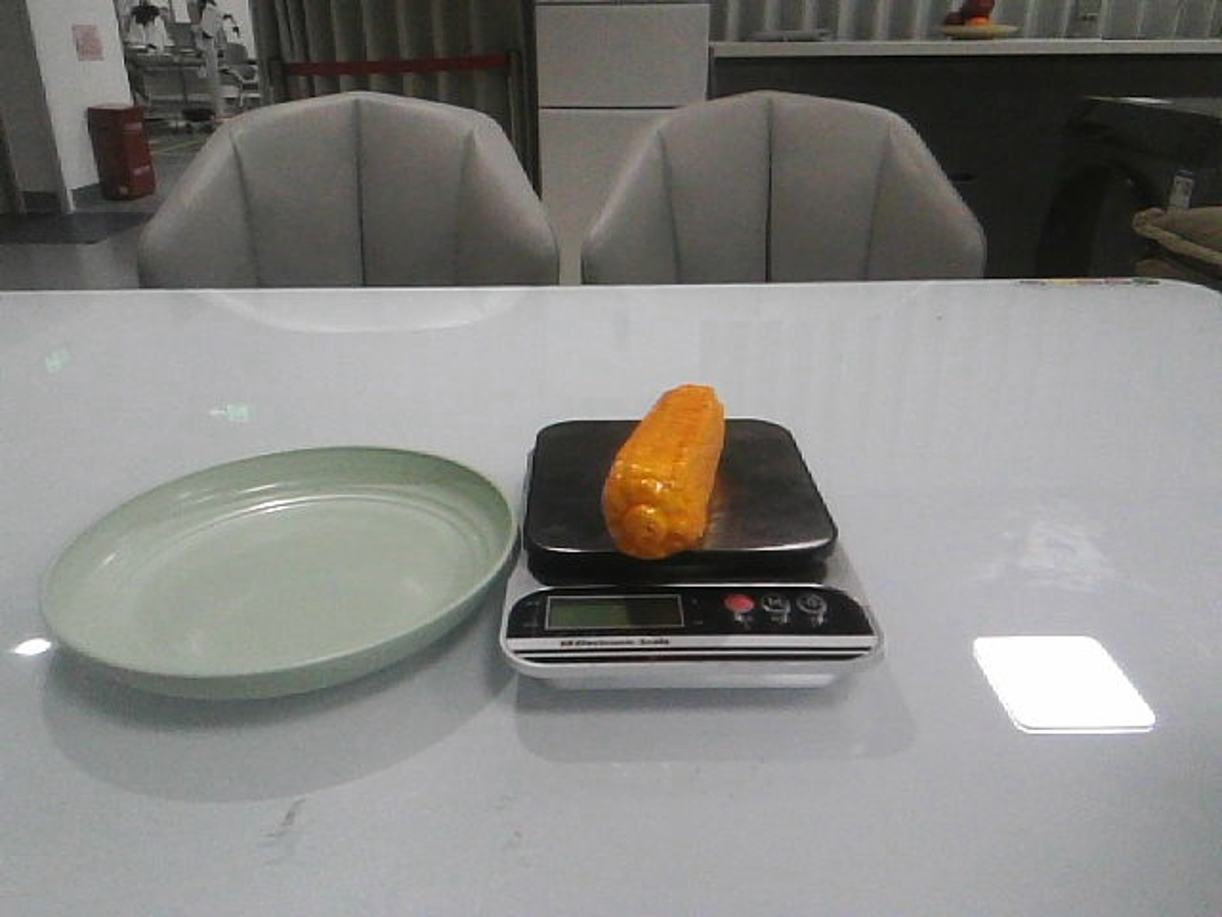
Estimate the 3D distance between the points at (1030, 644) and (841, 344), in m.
0.421
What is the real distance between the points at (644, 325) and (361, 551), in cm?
44.8
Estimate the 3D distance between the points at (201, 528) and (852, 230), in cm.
93.2
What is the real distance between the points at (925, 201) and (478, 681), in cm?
95.4
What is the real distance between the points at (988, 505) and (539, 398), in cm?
31.6
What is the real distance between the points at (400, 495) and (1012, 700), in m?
0.309
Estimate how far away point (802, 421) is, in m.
0.628
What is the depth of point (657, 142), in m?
1.210
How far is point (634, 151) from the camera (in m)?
1.206
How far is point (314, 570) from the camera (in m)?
0.439
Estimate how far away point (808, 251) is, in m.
1.200
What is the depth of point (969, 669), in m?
0.382
